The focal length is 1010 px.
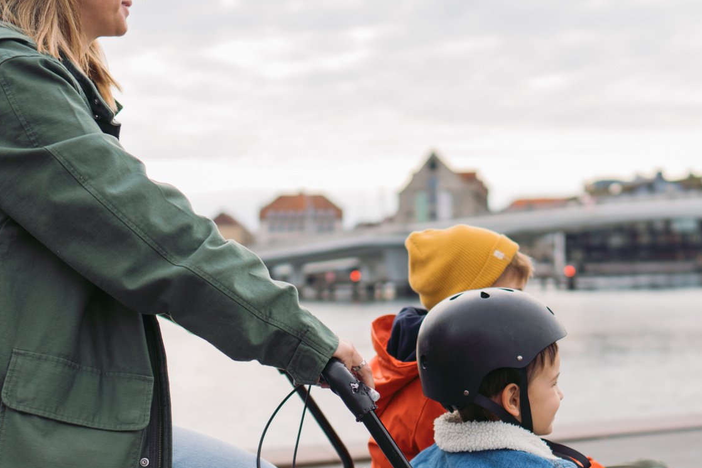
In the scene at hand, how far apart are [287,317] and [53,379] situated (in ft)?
0.94

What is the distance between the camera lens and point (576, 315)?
133 ft

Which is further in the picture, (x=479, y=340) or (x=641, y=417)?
(x=641, y=417)

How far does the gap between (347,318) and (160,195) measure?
4179 cm

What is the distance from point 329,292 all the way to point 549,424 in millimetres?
67619

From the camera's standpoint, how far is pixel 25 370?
1240mm

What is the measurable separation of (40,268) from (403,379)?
0.90 metres

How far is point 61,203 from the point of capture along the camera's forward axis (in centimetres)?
124

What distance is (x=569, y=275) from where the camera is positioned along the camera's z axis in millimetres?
66689

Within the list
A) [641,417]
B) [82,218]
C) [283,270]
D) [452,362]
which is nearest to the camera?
[82,218]

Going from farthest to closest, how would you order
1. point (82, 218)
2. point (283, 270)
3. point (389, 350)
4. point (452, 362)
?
point (283, 270)
point (389, 350)
point (452, 362)
point (82, 218)

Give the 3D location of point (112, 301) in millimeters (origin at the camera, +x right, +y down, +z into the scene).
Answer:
(-303, 89, 1339)

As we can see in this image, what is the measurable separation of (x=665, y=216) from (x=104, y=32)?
48.9m

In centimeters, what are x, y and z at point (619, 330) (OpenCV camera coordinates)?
(882, 316, 3219)

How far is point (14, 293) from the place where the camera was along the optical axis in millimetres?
1271

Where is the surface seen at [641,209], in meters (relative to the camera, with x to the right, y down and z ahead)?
(14.32, -1.21, 48.45)

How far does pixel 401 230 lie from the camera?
5634 cm

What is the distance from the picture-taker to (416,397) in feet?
6.54

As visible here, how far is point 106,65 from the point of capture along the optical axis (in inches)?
64.4

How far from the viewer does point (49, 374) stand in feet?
4.10

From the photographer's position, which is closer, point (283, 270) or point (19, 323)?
point (19, 323)

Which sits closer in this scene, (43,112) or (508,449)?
(43,112)

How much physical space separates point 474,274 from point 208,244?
961 mm
